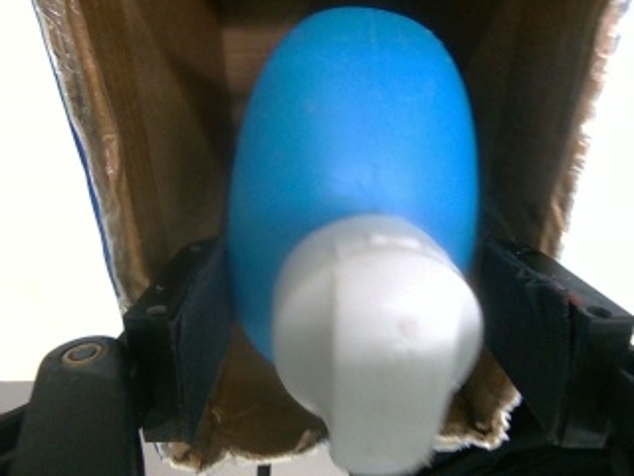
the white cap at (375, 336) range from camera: 5 centimetres
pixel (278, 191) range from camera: 7 centimetres
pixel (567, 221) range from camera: 9 centimetres
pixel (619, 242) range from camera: 28 centimetres
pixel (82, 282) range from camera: 28 centimetres
